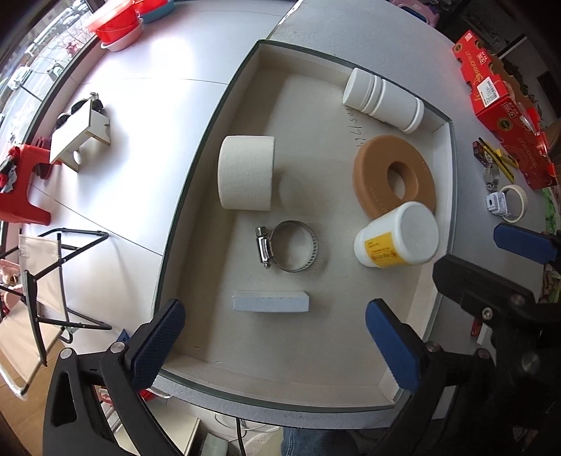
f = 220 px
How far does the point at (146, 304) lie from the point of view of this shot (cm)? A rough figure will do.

65 cm.

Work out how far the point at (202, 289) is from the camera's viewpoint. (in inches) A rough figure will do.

6 in.

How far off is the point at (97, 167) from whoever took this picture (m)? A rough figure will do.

0.64 m.

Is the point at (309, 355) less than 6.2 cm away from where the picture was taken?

No.

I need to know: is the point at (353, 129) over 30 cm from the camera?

No.

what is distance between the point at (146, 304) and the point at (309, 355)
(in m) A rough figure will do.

0.72 m.

